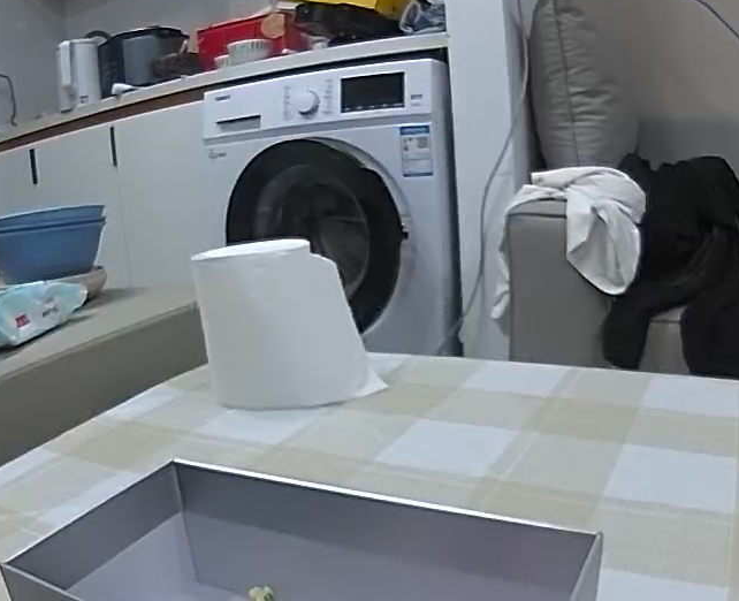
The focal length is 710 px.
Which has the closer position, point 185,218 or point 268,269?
point 268,269

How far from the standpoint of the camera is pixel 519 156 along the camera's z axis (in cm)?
145.3

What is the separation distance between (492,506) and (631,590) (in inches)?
3.95

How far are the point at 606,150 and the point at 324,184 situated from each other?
2.012 feet

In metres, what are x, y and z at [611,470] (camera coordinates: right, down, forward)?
(0.143, 0.096, 0.391)

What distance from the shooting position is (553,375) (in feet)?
1.855

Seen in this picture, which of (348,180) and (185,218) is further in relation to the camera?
(185,218)

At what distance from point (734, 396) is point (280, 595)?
1.282 feet

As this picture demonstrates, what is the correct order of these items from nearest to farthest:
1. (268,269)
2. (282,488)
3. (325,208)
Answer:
(282,488) → (268,269) → (325,208)

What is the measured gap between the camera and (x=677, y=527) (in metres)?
0.318

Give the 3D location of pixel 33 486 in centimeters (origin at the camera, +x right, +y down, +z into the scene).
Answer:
(-22.1, 11.5, 41.6)

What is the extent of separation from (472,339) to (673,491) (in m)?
1.154

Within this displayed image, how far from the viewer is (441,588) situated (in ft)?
0.778

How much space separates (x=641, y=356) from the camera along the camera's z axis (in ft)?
3.711

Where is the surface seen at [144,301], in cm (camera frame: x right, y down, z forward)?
(-25.4, -0.5, 77.9)

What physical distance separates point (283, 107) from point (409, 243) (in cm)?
42.2

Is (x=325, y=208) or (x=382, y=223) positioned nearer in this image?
(x=382, y=223)

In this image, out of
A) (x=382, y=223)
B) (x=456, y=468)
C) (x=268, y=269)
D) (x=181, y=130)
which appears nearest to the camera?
(x=456, y=468)

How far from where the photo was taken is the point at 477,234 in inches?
58.08

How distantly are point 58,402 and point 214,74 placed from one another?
1314 millimetres

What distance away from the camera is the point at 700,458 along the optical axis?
1.288 ft

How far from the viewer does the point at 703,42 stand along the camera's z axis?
159.4cm

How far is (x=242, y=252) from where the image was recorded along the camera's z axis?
52.9cm
